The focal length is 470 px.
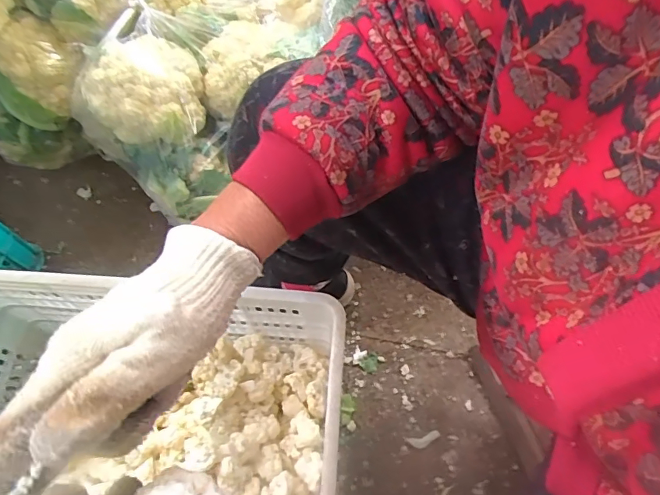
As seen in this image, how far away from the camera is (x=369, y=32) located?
0.307 m

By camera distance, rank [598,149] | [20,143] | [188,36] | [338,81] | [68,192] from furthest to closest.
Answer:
1. [68,192]
2. [20,143]
3. [188,36]
4. [338,81]
5. [598,149]

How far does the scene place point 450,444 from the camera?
0.745 m

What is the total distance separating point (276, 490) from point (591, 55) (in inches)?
22.86

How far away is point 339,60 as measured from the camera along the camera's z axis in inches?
12.01

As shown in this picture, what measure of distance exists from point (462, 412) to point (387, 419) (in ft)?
0.407

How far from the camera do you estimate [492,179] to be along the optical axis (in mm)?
252

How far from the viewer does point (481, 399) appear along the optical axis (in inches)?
30.17

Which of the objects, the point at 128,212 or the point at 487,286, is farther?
the point at 128,212

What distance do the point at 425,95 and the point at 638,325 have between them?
0.628ft

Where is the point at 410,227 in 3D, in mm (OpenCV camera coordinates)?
(71, -18, 413)

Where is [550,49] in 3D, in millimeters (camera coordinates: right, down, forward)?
(86, -77, 181)

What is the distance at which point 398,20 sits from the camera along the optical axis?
0.308 meters

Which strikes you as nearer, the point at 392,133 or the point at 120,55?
the point at 392,133

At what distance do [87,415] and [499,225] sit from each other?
0.224 meters

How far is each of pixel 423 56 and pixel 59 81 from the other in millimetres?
731

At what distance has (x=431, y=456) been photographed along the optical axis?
0.737m

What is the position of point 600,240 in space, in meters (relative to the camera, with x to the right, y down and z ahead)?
(0.114, -0.003, 0.197)

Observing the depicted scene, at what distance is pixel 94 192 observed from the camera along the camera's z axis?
949mm

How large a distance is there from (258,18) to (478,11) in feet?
1.813

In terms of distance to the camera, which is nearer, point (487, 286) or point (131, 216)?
point (487, 286)

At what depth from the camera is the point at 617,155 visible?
0.177 meters

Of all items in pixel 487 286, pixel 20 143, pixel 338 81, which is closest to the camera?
pixel 338 81
